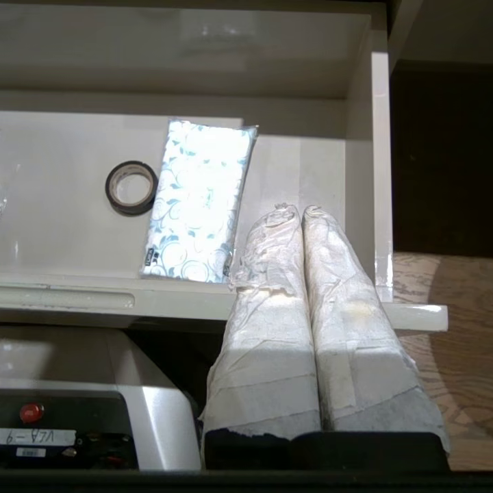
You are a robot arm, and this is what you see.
Before I pick it up, is the tape roll wider than 5 centimeters? Answer: yes
